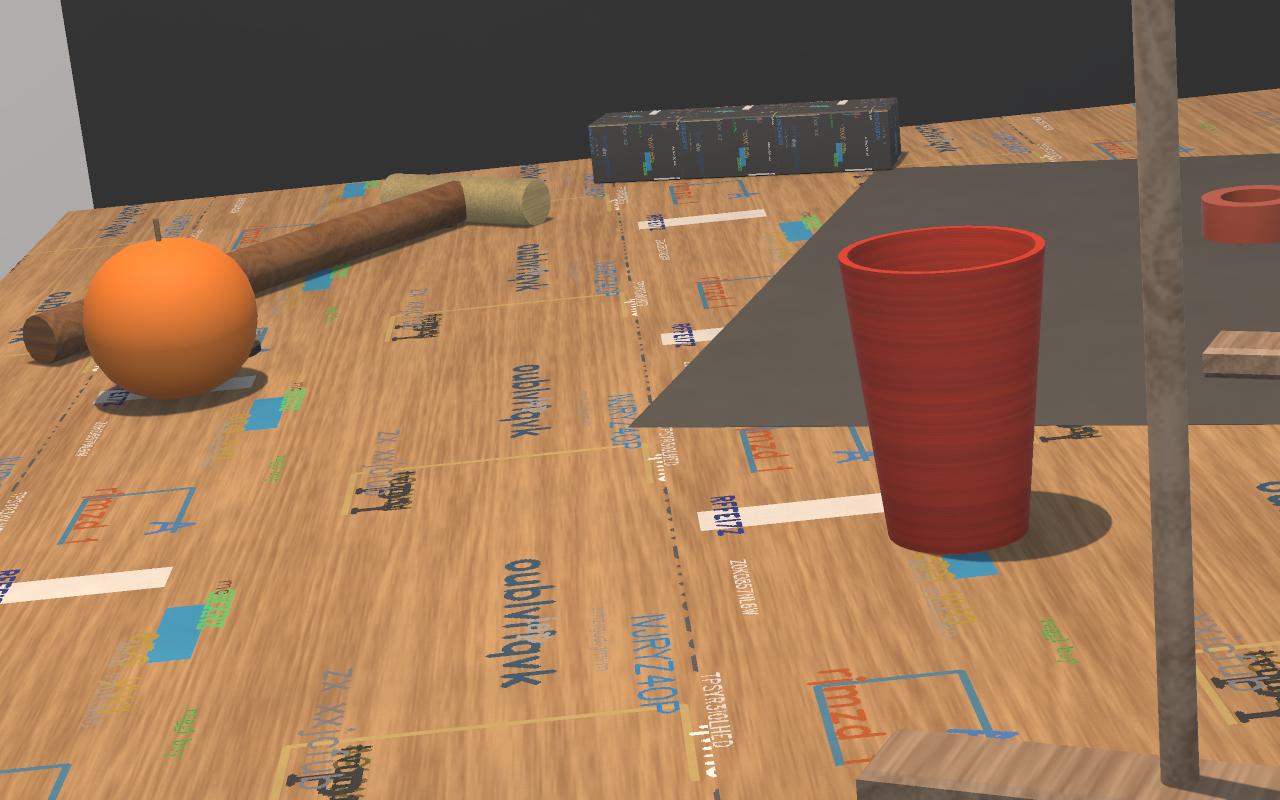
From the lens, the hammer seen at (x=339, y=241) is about fifty-one inches away.
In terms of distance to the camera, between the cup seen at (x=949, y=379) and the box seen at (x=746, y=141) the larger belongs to the box.
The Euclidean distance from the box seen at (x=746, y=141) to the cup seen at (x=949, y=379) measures twenty-eight inches.
